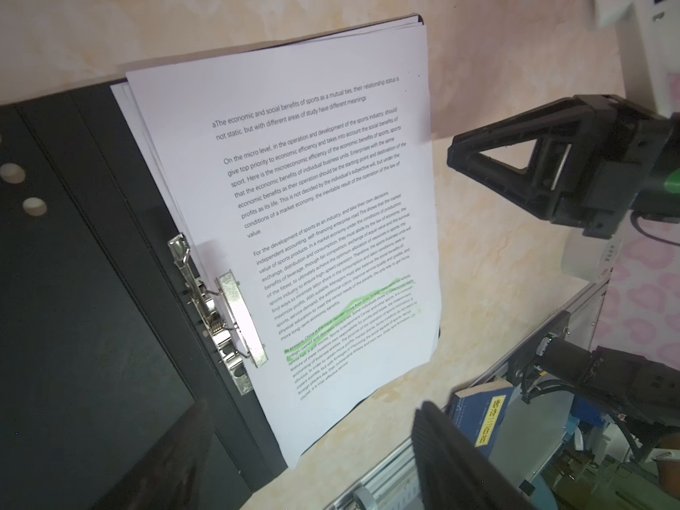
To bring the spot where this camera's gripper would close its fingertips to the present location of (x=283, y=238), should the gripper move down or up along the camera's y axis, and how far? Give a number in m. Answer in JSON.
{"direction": "up", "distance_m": 0.062}

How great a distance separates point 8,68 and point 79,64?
0.03 meters

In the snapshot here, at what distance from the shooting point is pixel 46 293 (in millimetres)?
129

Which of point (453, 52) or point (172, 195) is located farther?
point (453, 52)

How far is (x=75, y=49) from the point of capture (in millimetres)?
116

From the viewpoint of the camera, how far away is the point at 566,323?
2.025 ft

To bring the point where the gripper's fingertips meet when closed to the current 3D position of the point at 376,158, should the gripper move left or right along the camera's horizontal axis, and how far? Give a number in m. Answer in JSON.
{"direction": "right", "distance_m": 0.038}

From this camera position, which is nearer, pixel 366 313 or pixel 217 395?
pixel 217 395

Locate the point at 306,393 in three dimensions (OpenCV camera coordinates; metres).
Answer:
(-0.032, 0.117, 0.256)

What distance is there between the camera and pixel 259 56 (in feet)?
0.53

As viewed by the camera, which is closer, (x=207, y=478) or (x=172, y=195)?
(x=172, y=195)

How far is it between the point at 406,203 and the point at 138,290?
0.22 meters

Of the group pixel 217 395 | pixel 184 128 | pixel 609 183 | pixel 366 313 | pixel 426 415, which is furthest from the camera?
pixel 366 313

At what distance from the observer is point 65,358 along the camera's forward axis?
14.1 centimetres

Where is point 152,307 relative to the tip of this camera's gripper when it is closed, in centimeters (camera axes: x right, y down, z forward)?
(-10.3, -2.1, 6.8)

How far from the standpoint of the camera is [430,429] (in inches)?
3.34

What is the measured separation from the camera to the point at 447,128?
0.897 ft

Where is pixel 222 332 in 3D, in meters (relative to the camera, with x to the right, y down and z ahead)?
(-0.084, 0.051, 0.193)

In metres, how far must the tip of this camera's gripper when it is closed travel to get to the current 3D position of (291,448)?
0.21

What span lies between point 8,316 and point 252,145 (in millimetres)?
149

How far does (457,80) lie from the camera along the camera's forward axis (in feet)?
0.87

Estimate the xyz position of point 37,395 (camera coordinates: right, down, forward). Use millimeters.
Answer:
(-164, 71, 137)

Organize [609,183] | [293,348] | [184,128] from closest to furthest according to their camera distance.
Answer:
[184,128], [609,183], [293,348]

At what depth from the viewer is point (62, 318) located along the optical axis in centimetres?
13.6

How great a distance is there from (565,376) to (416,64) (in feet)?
1.80

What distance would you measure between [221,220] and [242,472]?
20.6 cm

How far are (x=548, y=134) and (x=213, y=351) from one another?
10.22 inches
